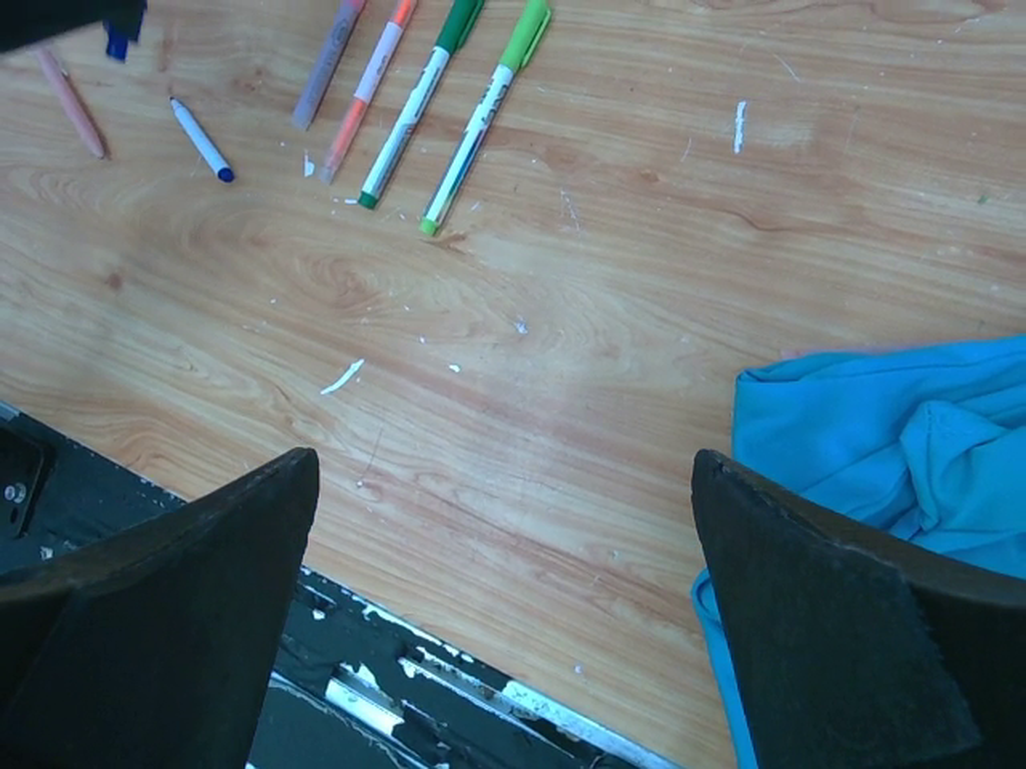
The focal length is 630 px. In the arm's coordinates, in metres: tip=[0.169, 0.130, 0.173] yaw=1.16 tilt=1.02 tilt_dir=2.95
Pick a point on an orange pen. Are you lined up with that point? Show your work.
Orange pen: at (393, 31)
Where the gripper would land if it went straight down: (606, 457)
Gap right in the image ~ -0.122 m
Gap up in the image ~ 0.250 m
Image right, in the arm's axes = (cos(yaw), sin(yaw)) = (cos(1.16), sin(1.16)) = (0.399, 0.917)
Image up, in the arm's axes = (-sin(yaw), cos(yaw)) = (-0.917, 0.399)
Move = gap right * image right + gap up * image up = -0.122 * (0.399, 0.917) + 0.250 * (-0.917, 0.399) = (-0.278, -0.012) m
Target = tip + move = (0.169, 0.130) + (-0.278, -0.012) = (-0.109, 0.118) m
Length of the move = sqrt((-0.278)**2 + (-0.012)**2) = 0.278 m
Lined up (within 0.02 m)? 0.278 >= 0.02, so no
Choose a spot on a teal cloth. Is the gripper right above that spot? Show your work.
Teal cloth: at (906, 441)
Where the gripper would land if it went straight down: (606, 457)
Gap right in the image ~ 0.120 m
Gap up in the image ~ 0.008 m
Image right, in the arm's axes = (cos(yaw), sin(yaw)) = (cos(1.16), sin(1.16)) = (0.399, 0.917)
Image up, in the arm's axes = (-sin(yaw), cos(yaw)) = (-0.917, 0.399)
Move = gap right * image right + gap up * image up = 0.120 * (0.399, 0.917) + 0.008 * (-0.917, 0.399) = (0.041, 0.113) m
Target = tip + move = (0.169, 0.130) + (0.041, 0.113) = (0.210, 0.243) m
Length of the move = sqrt(0.041**2 + 0.113**2) = 0.120 m
Lined up (within 0.02 m)? 0.120 >= 0.02, so no
